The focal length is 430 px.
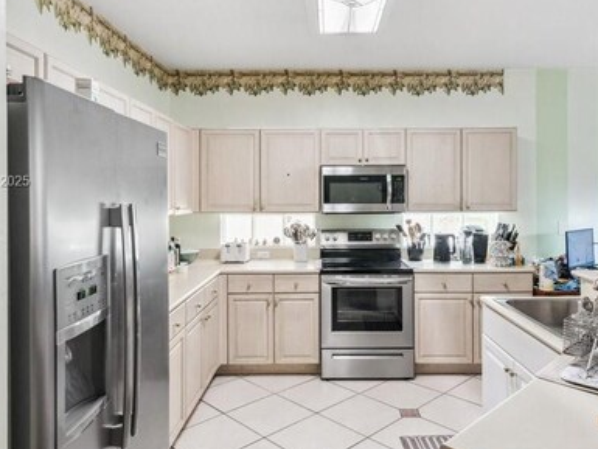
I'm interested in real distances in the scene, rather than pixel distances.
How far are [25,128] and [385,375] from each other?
331 centimetres

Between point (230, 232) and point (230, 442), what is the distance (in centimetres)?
199

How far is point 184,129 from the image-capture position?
3769 mm

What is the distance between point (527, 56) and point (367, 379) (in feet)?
10.1

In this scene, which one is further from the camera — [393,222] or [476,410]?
[393,222]

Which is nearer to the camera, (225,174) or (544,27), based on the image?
(544,27)

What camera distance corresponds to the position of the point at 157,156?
68.0 inches

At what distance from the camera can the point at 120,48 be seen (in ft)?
10.1

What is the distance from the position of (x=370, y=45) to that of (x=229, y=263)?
7.54ft

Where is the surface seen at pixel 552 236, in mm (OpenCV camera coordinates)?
(2459, 110, 3986)

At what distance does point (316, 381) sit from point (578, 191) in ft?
9.91

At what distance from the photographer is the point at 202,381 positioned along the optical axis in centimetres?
337

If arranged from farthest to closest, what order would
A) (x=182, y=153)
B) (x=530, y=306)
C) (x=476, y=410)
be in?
(x=182, y=153)
(x=476, y=410)
(x=530, y=306)

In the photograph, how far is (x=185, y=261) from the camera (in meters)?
4.06

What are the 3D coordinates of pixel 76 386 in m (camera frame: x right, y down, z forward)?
(-0.62, 0.45, 1.31)

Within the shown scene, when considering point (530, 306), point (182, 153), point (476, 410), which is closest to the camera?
point (530, 306)

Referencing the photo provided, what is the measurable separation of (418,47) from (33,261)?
310cm

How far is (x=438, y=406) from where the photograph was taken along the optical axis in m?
3.20

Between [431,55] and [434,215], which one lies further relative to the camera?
[434,215]

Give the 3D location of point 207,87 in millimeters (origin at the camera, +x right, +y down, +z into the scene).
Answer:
(-883, -1353, 4132)

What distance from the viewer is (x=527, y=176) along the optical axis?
156 inches

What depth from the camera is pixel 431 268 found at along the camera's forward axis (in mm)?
3705

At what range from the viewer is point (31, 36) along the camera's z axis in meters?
2.20
